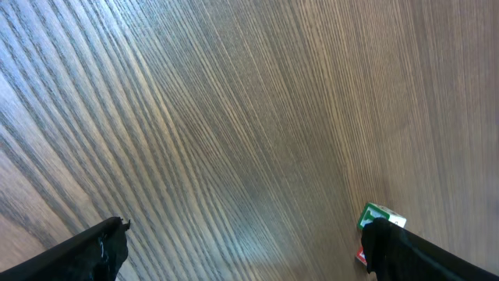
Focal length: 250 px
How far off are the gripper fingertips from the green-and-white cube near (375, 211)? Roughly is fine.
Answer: My estimate: 9 inches.
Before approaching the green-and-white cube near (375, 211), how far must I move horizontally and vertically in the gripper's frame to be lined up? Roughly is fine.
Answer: It's 5 inches to the right and 4 inches down in the gripper's frame.
